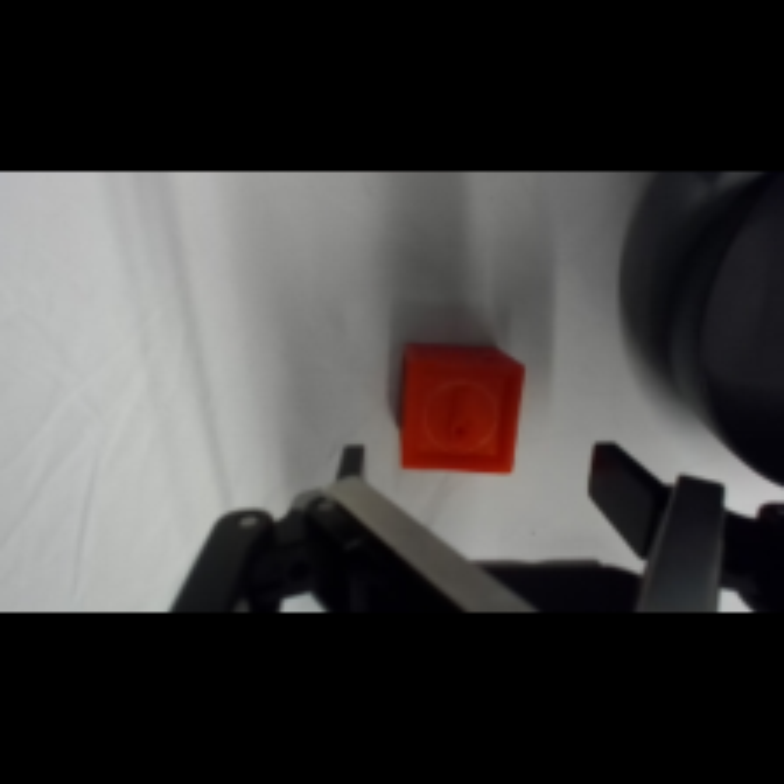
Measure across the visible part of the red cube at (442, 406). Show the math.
Actual span ≈ 5.8 cm
Endpoints: (399, 404), (517, 412)
Span in pixels = √((517 - 399)² + (412 - 404)²) = 118 px
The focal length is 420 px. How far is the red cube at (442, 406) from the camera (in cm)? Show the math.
Depth = focal length · actual span / span in pixels = 420 · 5.8 / 118 = 20.6 cm
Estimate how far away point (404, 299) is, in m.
0.24
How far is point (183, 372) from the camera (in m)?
0.25
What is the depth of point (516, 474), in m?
0.26
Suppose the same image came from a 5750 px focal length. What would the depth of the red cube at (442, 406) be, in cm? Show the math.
Depth = focal length · actual span / span in pixels = 5750 · 5.8 / 118 = 282.6 cm
